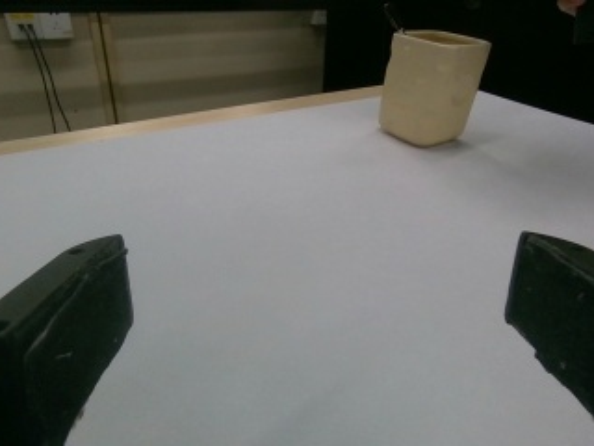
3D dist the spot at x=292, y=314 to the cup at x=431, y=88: 303 mm
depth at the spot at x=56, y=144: 444 mm
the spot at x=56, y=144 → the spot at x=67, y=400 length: 461 mm
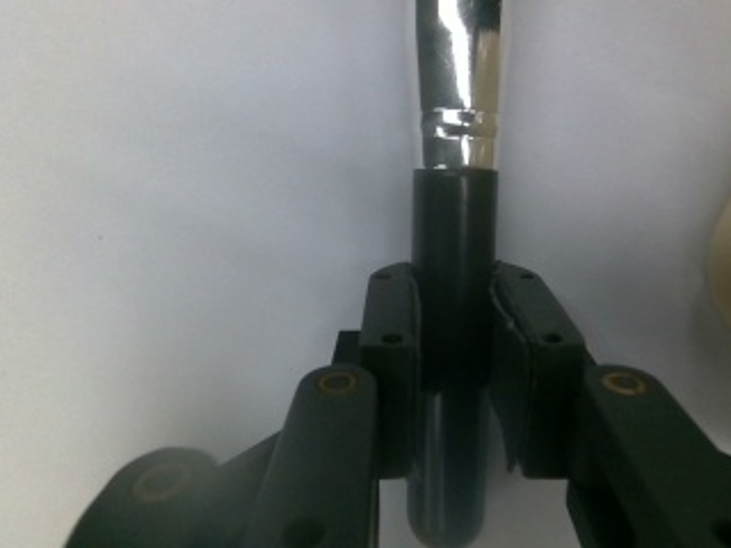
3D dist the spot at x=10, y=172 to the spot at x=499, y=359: 119 mm
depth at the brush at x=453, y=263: 78 mm
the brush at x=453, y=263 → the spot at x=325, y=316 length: 46 mm
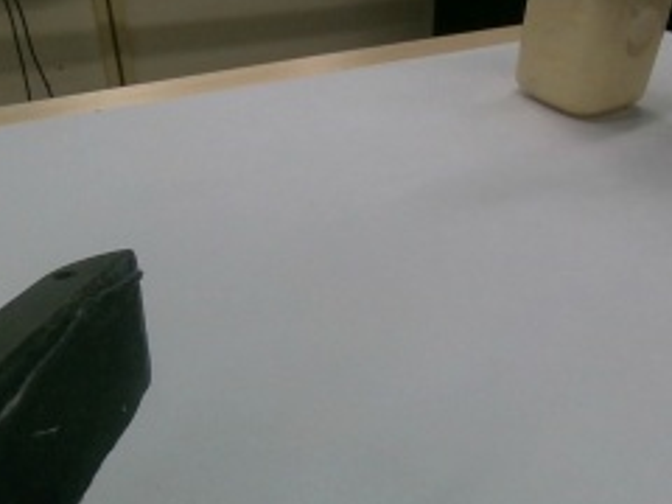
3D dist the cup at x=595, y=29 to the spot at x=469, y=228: 194 mm
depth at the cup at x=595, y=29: 399 mm
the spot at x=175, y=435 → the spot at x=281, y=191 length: 166 mm
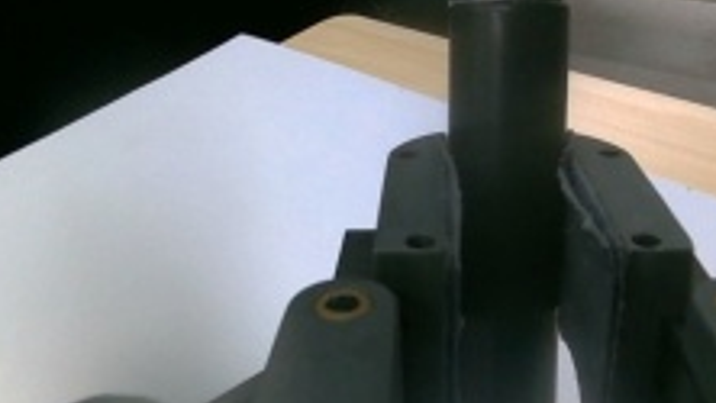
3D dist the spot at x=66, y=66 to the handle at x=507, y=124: 899 mm
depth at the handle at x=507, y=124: 80 mm
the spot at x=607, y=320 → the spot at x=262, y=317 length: 265 mm
